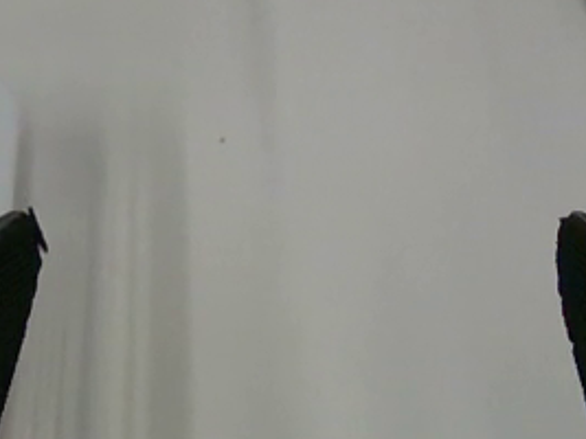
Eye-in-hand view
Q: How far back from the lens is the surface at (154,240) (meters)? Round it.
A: 0.52 m
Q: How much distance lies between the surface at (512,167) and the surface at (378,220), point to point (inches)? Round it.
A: 4 in
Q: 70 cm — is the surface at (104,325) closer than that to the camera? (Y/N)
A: Y
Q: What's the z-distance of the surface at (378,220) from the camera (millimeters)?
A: 519 mm
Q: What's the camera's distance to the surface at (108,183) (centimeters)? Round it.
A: 54 cm
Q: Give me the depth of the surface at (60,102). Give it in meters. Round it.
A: 0.57 m
